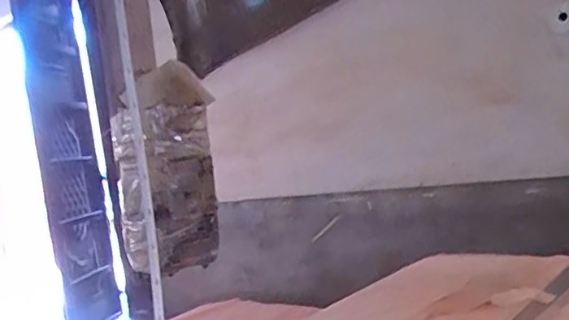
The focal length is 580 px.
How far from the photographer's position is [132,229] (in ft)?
1.831

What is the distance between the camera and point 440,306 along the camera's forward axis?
1961 millimetres

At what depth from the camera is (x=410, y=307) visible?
1923 millimetres

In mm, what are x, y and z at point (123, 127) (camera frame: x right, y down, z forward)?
(-158, -32, 569)

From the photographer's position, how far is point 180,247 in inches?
21.58

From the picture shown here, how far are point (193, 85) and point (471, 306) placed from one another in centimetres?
153.3

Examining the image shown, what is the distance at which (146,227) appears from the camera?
537 millimetres

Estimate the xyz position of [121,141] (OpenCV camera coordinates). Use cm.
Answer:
(-16.5, -1.9, 58.9)

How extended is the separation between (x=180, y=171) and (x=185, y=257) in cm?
8.2

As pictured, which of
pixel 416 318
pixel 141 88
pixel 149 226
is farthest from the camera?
pixel 416 318

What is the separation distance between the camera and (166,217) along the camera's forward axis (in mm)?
547

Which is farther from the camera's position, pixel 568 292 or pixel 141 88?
pixel 568 292

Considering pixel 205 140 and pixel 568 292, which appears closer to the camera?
pixel 205 140

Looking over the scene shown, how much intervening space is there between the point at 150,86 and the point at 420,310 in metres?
1.524

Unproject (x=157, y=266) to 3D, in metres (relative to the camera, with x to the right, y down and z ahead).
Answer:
(-0.116, 0.097, 0.528)

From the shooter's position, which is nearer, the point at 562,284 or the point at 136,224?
the point at 136,224

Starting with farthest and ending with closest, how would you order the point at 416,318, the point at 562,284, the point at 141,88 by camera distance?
the point at 562,284 → the point at 416,318 → the point at 141,88

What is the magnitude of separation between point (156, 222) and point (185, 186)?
44 millimetres

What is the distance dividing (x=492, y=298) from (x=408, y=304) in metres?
0.280

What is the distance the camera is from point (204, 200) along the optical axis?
22.24 inches

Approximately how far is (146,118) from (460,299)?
5.566ft

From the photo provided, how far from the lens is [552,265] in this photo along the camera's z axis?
232.9 centimetres

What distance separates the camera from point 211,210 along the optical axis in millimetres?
571
